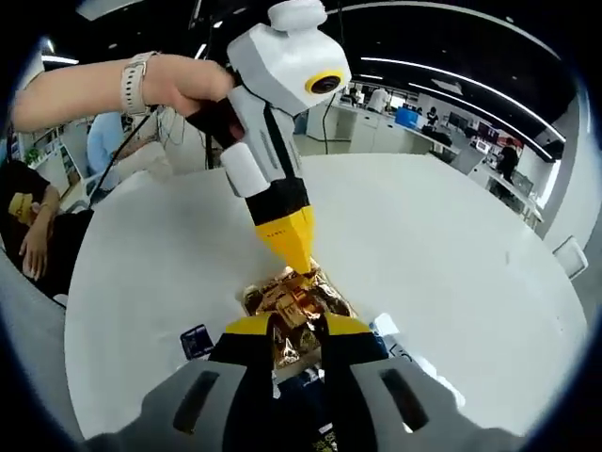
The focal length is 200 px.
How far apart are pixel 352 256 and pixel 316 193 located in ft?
0.400

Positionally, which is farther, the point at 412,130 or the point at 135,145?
the point at 412,130

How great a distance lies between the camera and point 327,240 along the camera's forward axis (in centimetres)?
20.2

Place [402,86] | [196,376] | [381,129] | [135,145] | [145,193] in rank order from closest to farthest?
[196,376] → [145,193] → [135,145] → [381,129] → [402,86]

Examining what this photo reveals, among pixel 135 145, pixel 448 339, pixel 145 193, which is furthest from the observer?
pixel 135 145

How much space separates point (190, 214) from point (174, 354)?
0.529 feet

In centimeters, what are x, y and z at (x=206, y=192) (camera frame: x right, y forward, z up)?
(-12.8, 25.3, 4.7)

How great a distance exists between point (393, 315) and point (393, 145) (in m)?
2.482

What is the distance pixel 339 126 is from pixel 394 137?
132.7 centimetres

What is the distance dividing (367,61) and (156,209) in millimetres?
5739

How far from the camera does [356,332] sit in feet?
0.259

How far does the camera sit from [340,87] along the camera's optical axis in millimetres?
117

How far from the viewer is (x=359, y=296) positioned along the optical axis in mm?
150

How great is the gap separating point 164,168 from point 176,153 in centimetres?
28.0

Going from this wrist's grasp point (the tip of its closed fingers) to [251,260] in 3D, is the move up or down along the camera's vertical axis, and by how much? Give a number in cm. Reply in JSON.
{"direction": "up", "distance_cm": 2.5}

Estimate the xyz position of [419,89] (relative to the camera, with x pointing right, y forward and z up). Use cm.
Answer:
(319.7, 362.2, 361.5)

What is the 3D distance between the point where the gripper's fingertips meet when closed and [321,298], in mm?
10

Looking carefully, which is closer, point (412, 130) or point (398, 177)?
point (398, 177)

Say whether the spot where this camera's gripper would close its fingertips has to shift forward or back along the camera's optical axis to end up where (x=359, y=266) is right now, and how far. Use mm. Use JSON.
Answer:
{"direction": "forward", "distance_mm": 50}

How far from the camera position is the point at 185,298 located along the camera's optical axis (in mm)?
129

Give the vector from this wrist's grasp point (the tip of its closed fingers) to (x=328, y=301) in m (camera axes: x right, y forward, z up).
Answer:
(0.010, 0.008, 0.001)

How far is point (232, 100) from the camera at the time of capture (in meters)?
0.095

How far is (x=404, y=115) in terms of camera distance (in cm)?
194.5

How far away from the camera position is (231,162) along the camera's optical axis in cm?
10.4

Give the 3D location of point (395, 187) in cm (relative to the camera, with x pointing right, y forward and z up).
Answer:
(18.4, 34.1, 7.3)

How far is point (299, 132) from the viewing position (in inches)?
132.56

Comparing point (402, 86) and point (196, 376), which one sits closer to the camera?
point (196, 376)
